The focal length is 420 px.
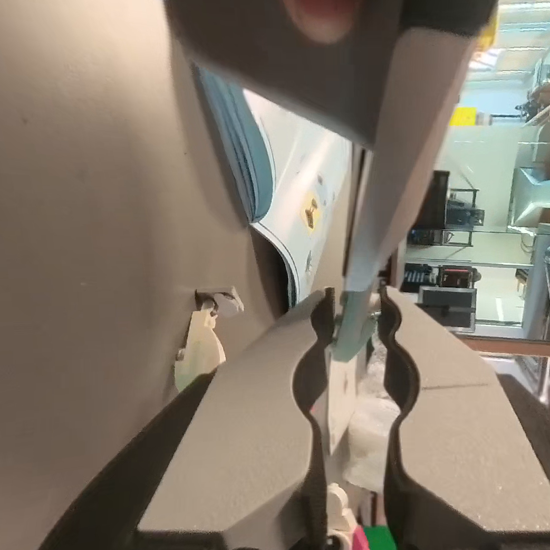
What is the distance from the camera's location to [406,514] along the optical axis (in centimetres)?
6.4

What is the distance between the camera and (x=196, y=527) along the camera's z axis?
2.51 inches

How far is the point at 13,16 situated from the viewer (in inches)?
4.85

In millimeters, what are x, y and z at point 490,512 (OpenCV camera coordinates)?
(33, 37, 56)

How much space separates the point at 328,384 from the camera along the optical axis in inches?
17.69

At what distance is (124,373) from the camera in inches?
6.15

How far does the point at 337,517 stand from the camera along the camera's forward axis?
0.693 ft

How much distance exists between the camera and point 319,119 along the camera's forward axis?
9.5cm

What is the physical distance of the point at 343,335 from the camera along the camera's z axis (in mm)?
127

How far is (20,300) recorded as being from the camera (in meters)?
0.122

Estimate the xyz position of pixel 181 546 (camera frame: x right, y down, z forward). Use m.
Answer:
(-0.013, 0.041, 0.062)

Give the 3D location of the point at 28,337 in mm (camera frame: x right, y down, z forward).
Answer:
(-61, 18, 123)
